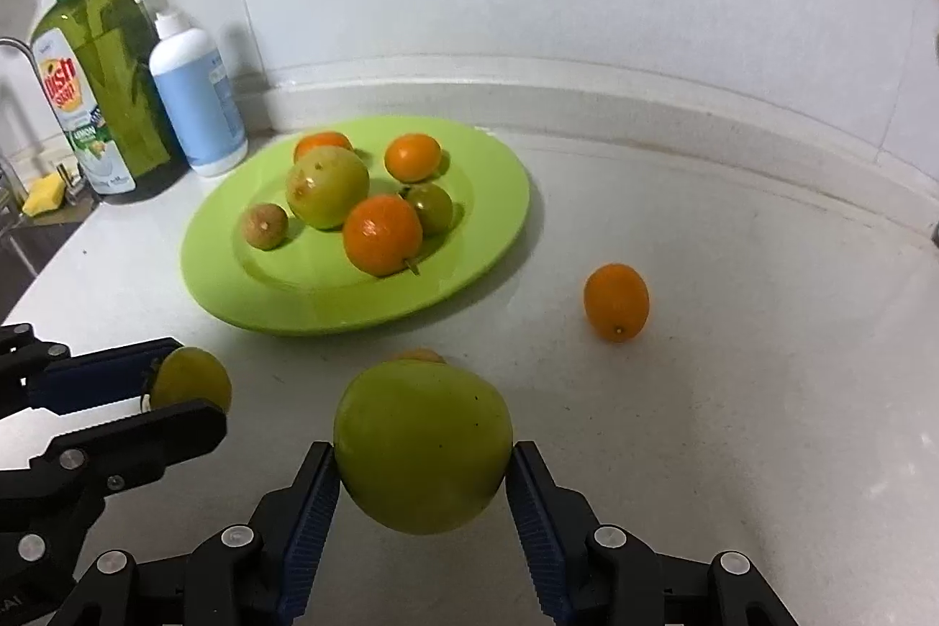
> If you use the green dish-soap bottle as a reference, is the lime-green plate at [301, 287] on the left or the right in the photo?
right
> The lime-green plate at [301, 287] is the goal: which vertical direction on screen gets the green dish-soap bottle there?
down
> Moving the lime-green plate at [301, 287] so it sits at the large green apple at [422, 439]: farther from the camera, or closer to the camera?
closer
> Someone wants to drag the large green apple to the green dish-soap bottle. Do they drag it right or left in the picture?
left
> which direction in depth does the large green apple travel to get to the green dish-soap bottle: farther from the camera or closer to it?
farther
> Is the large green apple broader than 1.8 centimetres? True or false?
True
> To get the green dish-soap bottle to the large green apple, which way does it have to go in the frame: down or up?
down
